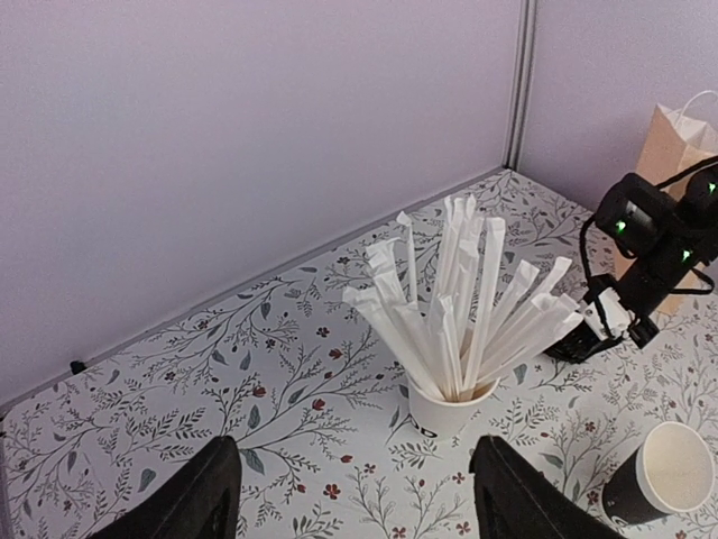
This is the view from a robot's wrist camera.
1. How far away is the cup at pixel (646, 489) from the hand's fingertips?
29.6cm
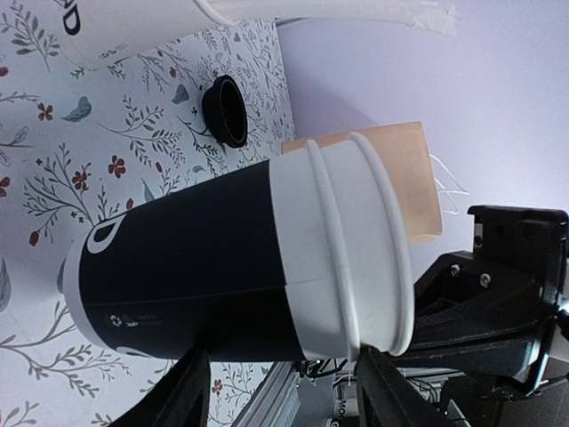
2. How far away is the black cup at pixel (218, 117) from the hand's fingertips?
27.7cm
